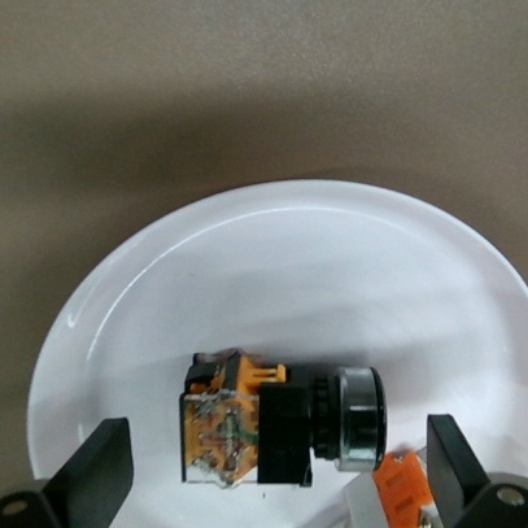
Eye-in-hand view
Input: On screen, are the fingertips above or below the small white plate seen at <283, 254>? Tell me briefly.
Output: The fingertips appear below the small white plate seen at <283, 254> in the shot.
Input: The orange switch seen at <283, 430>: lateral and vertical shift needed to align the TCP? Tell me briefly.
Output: Translate 0.1 cm right and 0.3 cm down.
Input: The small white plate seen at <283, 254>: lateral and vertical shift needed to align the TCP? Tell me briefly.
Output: Translate 0.1 cm right and 5.4 cm up.
